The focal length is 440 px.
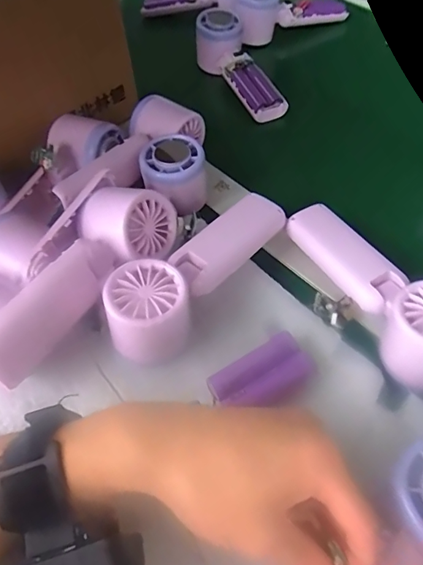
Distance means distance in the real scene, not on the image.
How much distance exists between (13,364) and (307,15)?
588 mm

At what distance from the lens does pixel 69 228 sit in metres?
0.32

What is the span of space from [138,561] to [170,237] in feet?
0.69

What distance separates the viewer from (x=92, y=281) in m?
0.30

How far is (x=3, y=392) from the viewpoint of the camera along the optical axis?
0.998 ft

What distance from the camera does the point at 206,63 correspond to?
54.5cm

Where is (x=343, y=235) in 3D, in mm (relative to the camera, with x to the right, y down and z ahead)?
(106, -37, 356)

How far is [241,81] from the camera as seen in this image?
0.52 meters

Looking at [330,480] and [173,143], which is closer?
[330,480]

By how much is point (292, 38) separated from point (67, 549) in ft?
2.09

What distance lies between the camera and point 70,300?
29.2cm

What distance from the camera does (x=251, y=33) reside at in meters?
0.58

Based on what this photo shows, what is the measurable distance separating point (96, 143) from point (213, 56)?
225mm

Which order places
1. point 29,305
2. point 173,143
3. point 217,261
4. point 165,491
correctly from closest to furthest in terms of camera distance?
1. point 165,491
2. point 29,305
3. point 217,261
4. point 173,143

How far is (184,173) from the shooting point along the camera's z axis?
36.9 cm

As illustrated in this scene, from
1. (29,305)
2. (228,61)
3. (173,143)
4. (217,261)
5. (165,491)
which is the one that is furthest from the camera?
(228,61)

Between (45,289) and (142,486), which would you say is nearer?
(142,486)

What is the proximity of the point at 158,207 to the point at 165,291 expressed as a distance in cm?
7.0

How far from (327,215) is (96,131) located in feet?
0.72

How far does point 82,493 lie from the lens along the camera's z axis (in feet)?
0.66

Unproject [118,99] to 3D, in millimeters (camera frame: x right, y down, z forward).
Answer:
(-98, -194, 470)

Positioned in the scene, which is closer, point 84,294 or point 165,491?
point 165,491

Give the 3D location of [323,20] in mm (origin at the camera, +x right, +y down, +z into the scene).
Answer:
(156, -362, 616)
